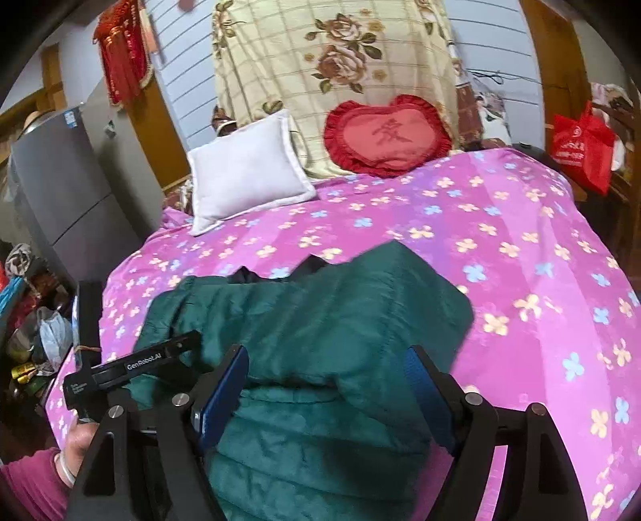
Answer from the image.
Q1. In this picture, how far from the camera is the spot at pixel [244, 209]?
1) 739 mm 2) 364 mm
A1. 1

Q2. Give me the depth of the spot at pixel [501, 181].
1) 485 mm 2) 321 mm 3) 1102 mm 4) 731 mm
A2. 1

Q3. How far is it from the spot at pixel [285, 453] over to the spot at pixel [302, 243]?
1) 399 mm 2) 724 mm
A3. 1

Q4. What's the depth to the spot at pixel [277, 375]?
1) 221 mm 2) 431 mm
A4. 1

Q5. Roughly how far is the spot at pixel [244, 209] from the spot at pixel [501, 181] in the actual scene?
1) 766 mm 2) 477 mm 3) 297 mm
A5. 1

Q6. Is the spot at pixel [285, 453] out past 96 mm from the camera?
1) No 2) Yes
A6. 2

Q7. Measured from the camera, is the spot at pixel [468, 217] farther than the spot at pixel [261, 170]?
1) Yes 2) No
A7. 2

